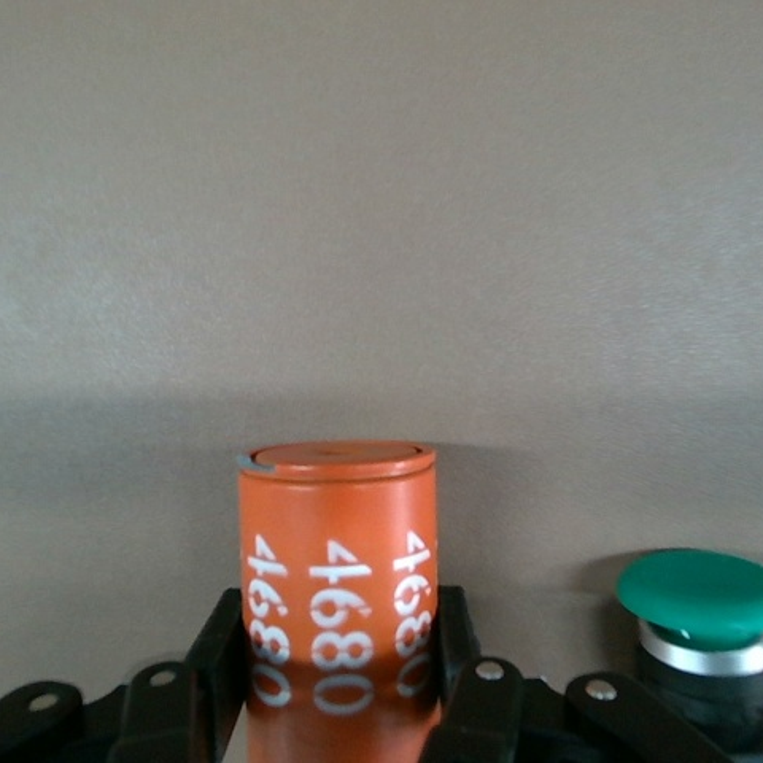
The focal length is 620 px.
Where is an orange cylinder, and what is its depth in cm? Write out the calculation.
Location: (337, 515)
Opposite edges: (244, 601), (436, 601)
Size in pixels = 436 - 244 = 192 px
Physical size ≈ 4.3 cm
Distance = focal length · physical size / size in pixels = 620 · 4.3 / 192 = 13.9 cm
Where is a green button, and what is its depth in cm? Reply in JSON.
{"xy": [708, 600], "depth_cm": 14.4}
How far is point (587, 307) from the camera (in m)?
0.164
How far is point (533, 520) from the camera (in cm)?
16.7
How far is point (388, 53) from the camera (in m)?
0.166
